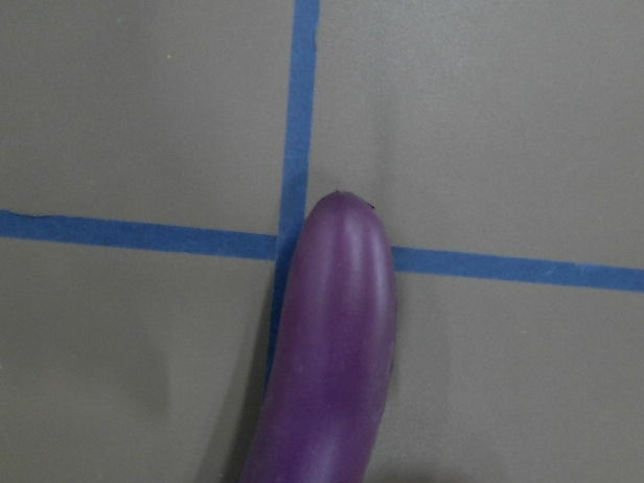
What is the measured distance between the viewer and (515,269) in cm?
20.2

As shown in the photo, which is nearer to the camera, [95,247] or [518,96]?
[95,247]

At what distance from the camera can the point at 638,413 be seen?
21.0 cm

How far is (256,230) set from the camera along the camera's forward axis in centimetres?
18.9

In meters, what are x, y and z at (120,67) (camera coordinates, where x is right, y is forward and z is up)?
(-0.076, 0.182, 0.065)

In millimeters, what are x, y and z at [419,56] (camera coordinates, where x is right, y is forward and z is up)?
(39, 197, 74)

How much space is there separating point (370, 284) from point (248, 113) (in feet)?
0.269

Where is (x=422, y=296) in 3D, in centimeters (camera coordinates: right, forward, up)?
(4.1, 19.7, -2.2)

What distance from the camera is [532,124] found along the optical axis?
0.666 feet

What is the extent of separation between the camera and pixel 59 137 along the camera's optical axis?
0.587 feet

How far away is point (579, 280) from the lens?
20.6 cm

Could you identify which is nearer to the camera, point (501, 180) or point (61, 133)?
point (61, 133)

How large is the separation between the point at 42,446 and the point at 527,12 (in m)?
0.257

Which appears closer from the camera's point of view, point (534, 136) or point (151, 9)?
point (151, 9)

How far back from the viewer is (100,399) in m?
0.182

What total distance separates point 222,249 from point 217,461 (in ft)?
0.270

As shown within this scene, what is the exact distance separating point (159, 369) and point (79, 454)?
0.140 ft

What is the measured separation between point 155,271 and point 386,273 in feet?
0.285

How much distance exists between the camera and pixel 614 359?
8.21 inches

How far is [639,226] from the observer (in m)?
0.210

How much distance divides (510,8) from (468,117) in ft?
0.161
